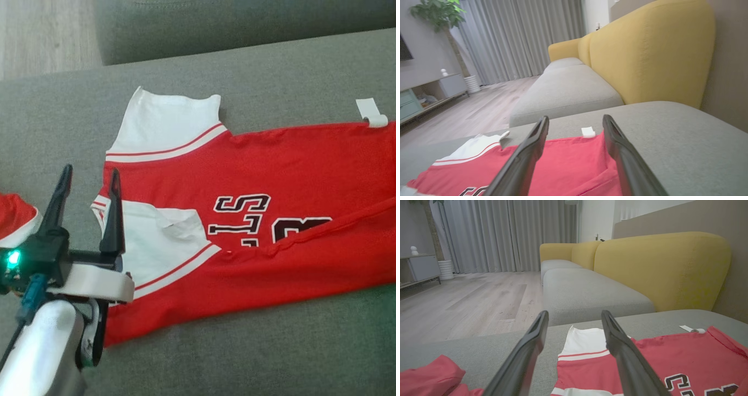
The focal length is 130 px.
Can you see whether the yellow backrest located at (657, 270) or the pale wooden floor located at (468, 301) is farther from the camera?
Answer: The pale wooden floor.
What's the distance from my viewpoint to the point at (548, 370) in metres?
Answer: Approx. 0.23 m.
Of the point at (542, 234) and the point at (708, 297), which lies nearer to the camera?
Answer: The point at (708, 297).
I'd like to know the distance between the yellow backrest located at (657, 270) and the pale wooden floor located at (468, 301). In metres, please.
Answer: Approx. 1.85 m.
